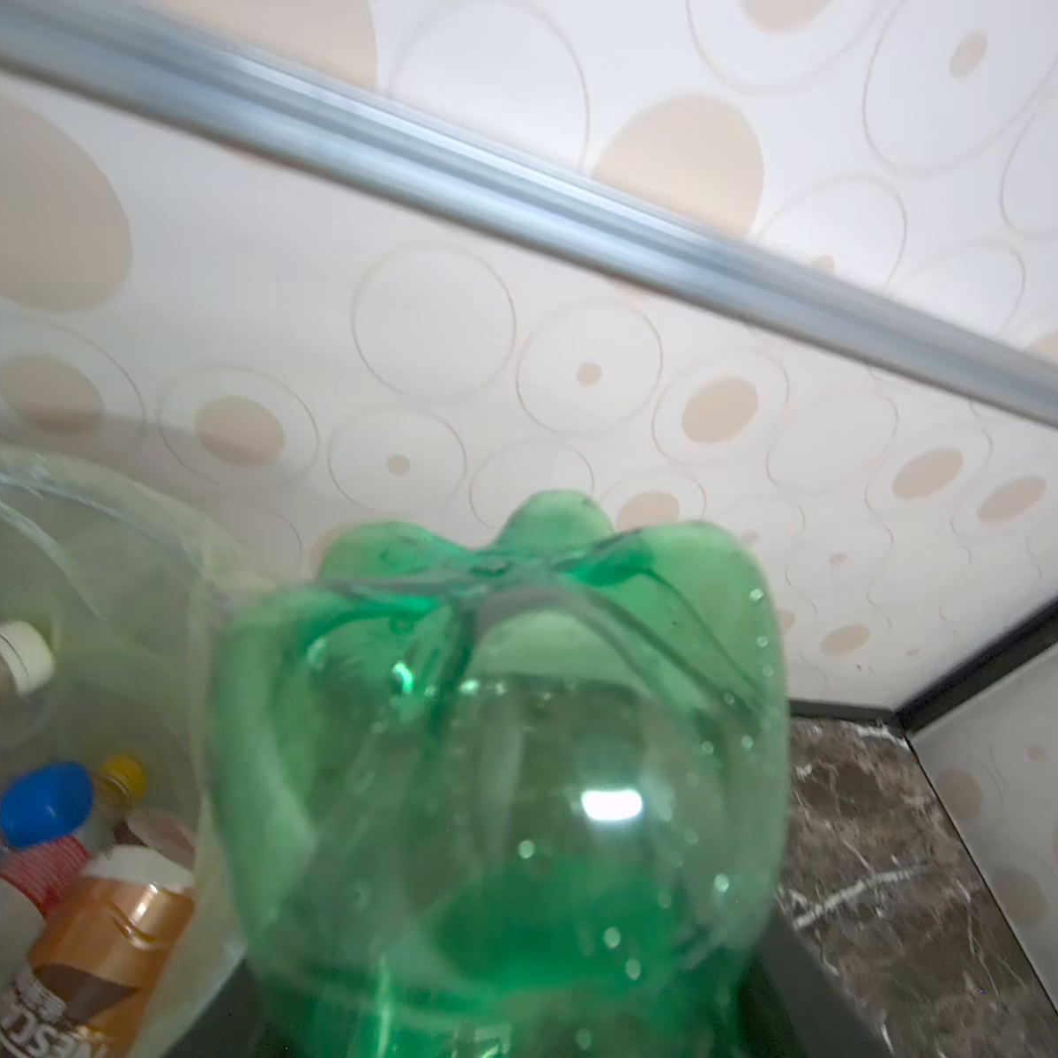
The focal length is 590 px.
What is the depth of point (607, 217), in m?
0.32
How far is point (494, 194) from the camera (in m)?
0.30
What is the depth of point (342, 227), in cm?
33.4
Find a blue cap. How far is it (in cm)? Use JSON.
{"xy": [45, 806], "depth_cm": 26.7}
